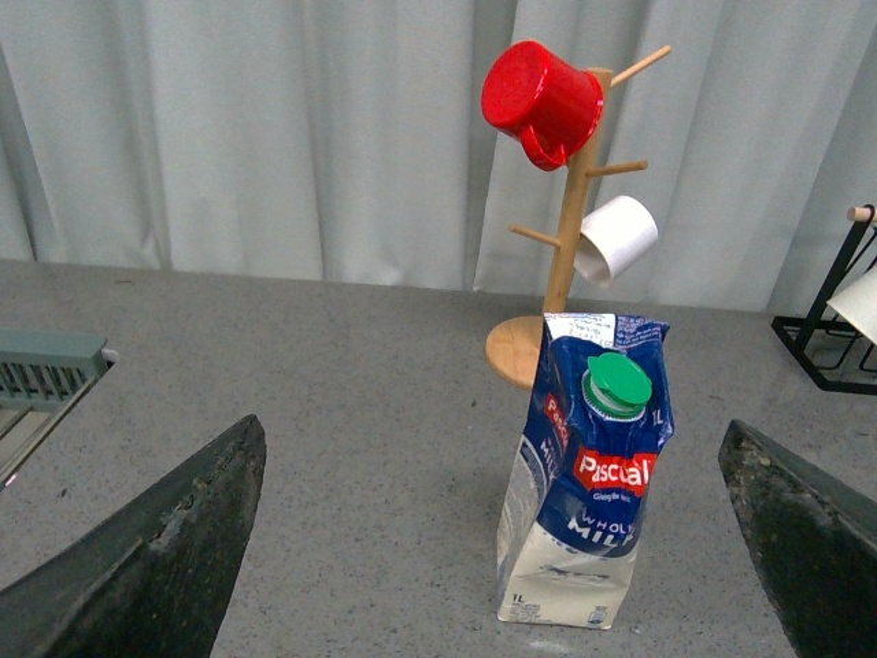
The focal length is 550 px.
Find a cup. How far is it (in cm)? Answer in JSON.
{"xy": [620, 232], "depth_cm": 51.3}
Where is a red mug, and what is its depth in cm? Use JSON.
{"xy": [543, 102], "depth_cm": 39.3}
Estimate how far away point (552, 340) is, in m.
0.277
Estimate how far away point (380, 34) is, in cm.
55.9
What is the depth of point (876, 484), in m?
0.472
